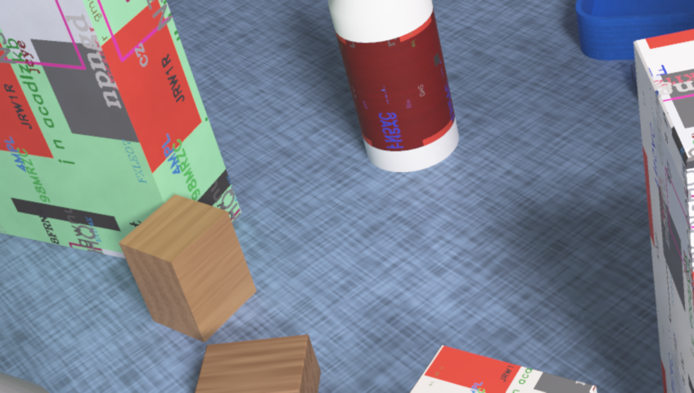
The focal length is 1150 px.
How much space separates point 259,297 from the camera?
1.991ft

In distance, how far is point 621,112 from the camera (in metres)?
0.666

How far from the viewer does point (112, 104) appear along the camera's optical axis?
57.5 centimetres

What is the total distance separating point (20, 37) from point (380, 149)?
0.210 meters

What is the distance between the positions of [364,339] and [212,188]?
0.449ft

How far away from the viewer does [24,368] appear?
604 millimetres

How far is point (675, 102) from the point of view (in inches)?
13.79

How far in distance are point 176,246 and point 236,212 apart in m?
0.103

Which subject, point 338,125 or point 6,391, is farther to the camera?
point 338,125

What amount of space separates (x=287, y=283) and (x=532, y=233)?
0.132m

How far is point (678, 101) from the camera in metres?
0.351

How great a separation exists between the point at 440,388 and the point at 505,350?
0.115 m

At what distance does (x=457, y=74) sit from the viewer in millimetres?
740

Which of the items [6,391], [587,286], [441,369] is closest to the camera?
[6,391]

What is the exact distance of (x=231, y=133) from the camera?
74.4cm

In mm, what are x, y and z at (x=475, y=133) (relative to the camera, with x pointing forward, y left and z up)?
(682, -76, 37)

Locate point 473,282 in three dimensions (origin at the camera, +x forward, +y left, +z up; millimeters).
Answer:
(579, -64, -44)

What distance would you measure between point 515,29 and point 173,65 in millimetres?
267

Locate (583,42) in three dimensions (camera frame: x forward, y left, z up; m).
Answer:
(0.718, -0.148, 0.096)

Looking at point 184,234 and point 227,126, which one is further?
point 227,126

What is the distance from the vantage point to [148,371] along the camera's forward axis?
0.581 metres

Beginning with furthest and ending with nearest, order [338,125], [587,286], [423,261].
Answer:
[338,125]
[423,261]
[587,286]

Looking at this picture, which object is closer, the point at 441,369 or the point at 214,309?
the point at 441,369
